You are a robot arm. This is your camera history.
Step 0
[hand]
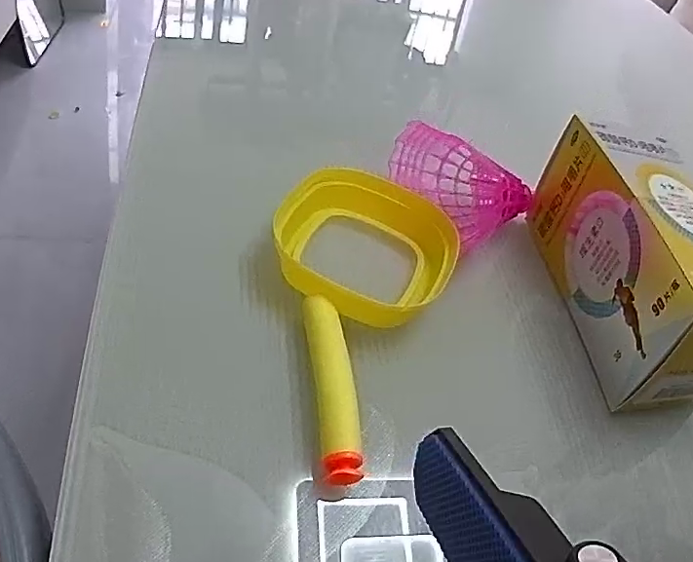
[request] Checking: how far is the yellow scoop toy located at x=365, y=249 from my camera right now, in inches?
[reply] 10.1 inches
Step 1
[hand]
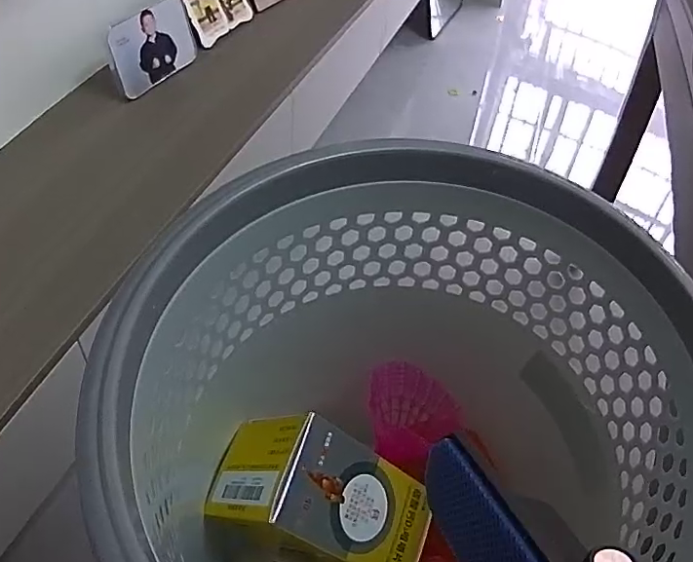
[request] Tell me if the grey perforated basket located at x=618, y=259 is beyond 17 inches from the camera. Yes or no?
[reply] no
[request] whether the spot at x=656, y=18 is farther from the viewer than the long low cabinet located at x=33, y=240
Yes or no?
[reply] yes
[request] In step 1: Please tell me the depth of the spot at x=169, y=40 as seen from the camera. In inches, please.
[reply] 34.7 inches
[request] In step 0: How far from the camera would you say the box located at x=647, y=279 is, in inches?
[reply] 8.3 inches
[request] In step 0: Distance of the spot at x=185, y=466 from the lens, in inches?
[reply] 6.8 inches
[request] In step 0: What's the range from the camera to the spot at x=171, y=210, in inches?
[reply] 9.8 inches
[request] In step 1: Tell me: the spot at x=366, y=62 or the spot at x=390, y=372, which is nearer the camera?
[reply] the spot at x=390, y=372
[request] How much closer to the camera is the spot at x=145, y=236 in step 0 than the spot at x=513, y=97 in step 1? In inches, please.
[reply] 59.8 inches
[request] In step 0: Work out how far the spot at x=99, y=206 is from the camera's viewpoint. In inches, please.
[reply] 51.2 inches
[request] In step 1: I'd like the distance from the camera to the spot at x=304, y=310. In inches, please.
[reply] 12.9 inches
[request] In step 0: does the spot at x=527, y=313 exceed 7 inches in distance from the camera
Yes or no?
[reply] yes
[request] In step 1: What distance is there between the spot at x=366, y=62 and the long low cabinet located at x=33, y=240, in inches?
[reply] 36.4 inches
